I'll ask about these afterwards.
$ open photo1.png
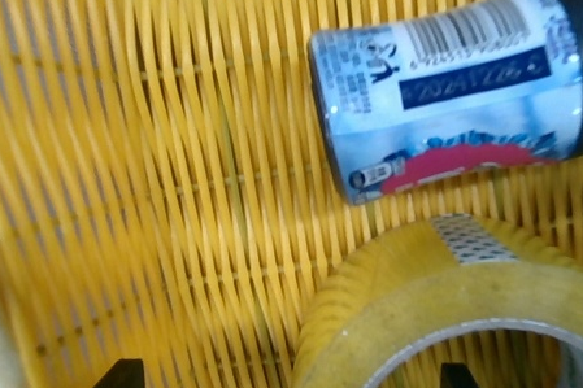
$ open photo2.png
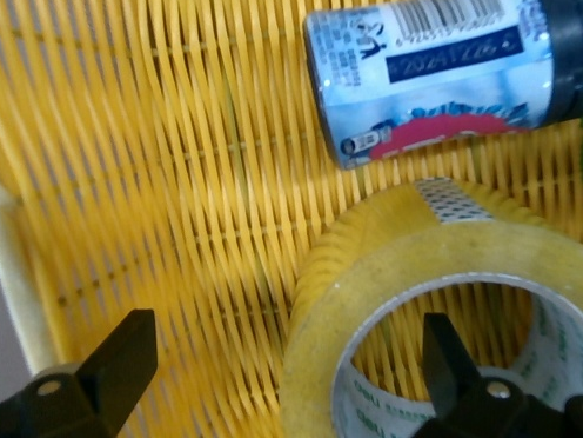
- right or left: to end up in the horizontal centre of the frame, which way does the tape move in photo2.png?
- Left.
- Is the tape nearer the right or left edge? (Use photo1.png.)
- Right.
